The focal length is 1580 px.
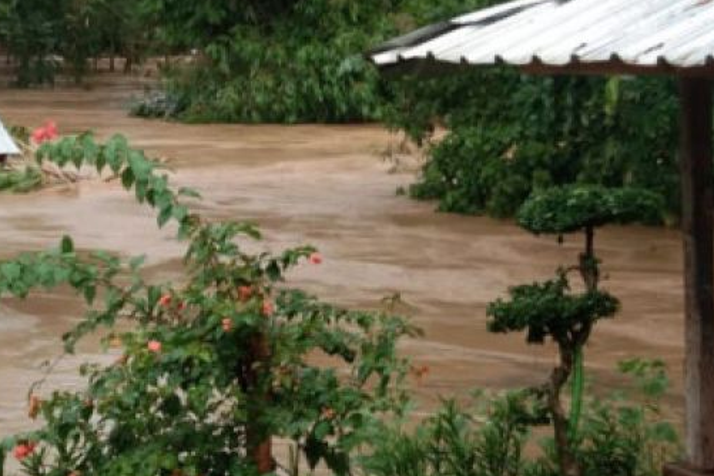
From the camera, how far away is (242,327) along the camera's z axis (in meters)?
5.19

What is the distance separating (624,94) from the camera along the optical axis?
13268mm

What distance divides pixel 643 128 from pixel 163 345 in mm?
9494

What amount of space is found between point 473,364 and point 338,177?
12.4 m

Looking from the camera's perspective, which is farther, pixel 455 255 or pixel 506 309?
pixel 455 255

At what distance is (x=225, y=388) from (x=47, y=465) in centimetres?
150

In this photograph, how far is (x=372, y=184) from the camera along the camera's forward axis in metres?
24.1

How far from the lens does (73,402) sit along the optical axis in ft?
17.7

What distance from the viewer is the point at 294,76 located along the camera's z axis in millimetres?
33052

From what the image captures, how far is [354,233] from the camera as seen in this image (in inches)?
770

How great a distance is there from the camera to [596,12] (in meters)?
4.89

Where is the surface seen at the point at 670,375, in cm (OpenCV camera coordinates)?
(241, 106, 1231)

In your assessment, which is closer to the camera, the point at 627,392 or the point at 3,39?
the point at 627,392

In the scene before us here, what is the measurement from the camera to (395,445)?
6713mm

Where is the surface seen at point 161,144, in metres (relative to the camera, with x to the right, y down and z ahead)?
(-3.64, -1.74, 29.40)

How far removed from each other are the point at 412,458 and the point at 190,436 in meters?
1.65

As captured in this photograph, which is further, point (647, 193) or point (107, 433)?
point (647, 193)

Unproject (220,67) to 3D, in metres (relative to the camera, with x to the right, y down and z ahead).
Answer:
(-2.95, -3.67, 33.94)

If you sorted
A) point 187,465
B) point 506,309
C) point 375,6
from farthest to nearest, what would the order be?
point 375,6 → point 506,309 → point 187,465

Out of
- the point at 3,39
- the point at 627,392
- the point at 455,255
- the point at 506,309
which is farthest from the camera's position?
the point at 3,39

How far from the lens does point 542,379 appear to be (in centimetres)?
1231

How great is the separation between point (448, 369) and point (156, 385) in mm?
7429

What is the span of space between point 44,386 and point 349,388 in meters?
7.36
